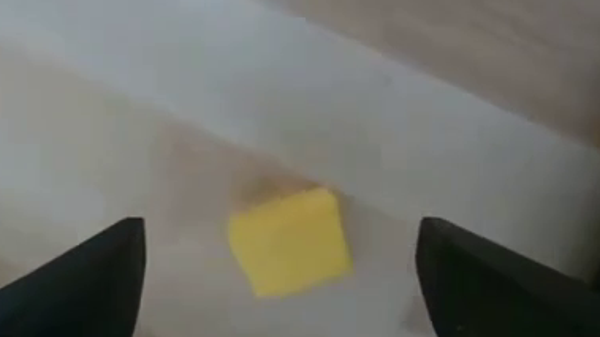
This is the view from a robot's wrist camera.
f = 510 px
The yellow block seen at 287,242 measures 35 millimeters across.
